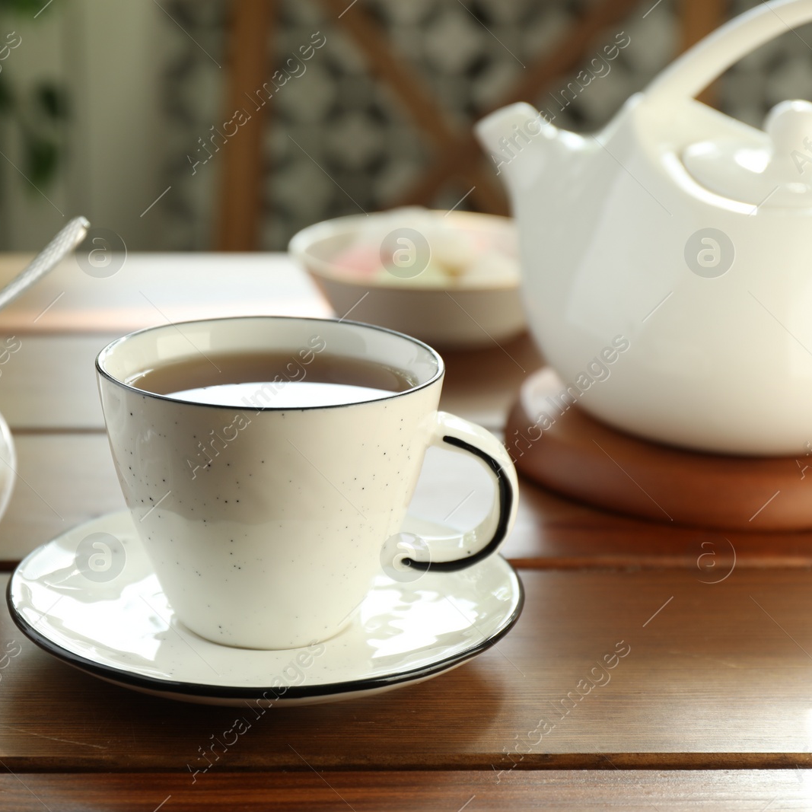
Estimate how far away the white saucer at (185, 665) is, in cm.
39.4
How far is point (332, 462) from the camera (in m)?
0.385
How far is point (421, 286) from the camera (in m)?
0.779
